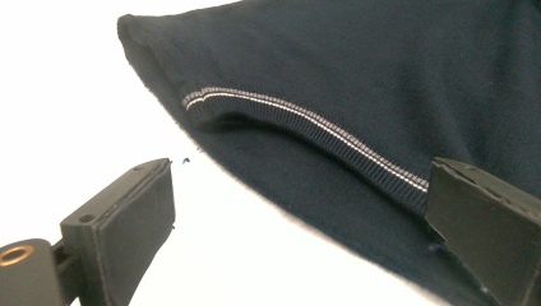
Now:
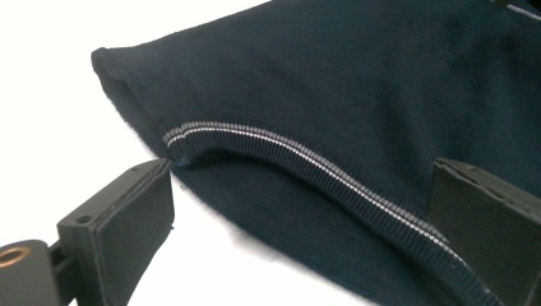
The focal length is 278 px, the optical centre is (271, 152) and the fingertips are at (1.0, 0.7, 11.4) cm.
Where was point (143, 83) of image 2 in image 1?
[166, 48]
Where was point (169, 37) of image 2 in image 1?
[192, 12]
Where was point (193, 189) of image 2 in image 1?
[210, 149]
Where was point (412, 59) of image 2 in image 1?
[435, 46]
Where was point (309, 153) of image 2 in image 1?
[327, 124]
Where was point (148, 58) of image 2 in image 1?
[172, 27]
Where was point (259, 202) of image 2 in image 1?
[276, 167]
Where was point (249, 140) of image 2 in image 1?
[268, 108]
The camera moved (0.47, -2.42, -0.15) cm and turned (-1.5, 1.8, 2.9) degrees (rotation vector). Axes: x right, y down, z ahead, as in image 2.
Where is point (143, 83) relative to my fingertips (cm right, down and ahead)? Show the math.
In image 1: (166, 48)
Lens distortion: small
Corrected for the turn = (166, 48) rotated by (1.5, -1.8, -2.9) degrees = (149, 44)
Disparity in y = 44 - 83 = -39 px
Pixels from centre = 44 - 152 = -108 px
Depth = (focal length * move down - pixels from centre * move ahead) / disparity = (278 * (-2.42) - (-108) * (-0.15)) / (-39) = (-672.76 - 16.2) / (-39) = -688.96 / (-39) = 17.7 cm
Right of the camera = (x - centre x) * depth / focal length = (143 - 271) * 17.7 / 278 = -8.1 cm
Down from the camera = (y - centre y) * depth / focal length = (83 - 152) * 17.7 / 278 = -4.4 cm
From the fingertips = (right, down, depth) - fingertips = (-8.1, -4.4, 17.7) - (1.0, 0.7, 11.4) = (-9.1, -5.1, 6.3) cm
Would the fingertips close on that exact spot? no
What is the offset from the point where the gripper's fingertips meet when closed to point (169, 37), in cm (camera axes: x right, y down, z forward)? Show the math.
In image 1: (192, 12)
Lens distortion: small
Corrected for the turn = (192, 12) rotated by (1.5, -1.8, -2.9) degrees = (174, 6)
Disparity in y = 6 - 37 = -31 px
Pixels from centre = 6 - 152 = -146 px
Depth = (focal length * move down - pixels from centre * move ahead) / disparity = (278 * (-2.42) - (-146) * (-0.15)) / (-31) = (-672.76 - 21.9) / (-31) = -694.66 / (-31) = 22.4 cm
Right of the camera ~ -8.3 cm
Down from the camera ~ -9.4 cm
From the fingertips = (right, down, depth) - fingertips = (-8.3, -9.4, 22.4) - (1.0, 0.7, 11.4) = (-9.3, -10.1, 11.0) cm
Would the fingertips close on that exact spot? no
